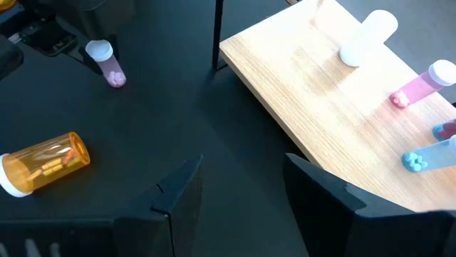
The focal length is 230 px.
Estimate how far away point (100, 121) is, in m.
0.284
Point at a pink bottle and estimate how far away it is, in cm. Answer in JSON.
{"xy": [437, 78], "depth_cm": 22.5}
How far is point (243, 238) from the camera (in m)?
0.250
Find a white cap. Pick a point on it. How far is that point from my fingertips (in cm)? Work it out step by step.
Where the fingertips would meet: at (249, 166), depth ≈ 10.9 cm
White cap: at (98, 47), depth ≈ 24.4 cm
Forward = object depth - fingertip depth = 24.4 - 10.9 = 13.5 cm
Right of the fingertips ≈ -14.6 cm
Down from the fingertips ≈ -10.2 cm
Total distance = sqrt(forward^2 + right^2 + down^2) = sqrt(13.5^2 + (-14.6)^2 + (-10.2)^2) = 22.3 cm
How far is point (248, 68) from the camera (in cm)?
27.9
